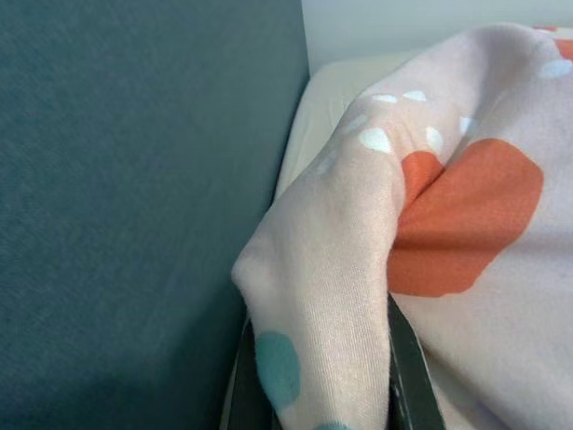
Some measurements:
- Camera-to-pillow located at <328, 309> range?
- 65 mm
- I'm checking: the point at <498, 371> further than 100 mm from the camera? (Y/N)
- N
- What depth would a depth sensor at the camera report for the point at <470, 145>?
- 111 mm
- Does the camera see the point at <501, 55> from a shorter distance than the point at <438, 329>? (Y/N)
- N
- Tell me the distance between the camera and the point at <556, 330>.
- 82 mm
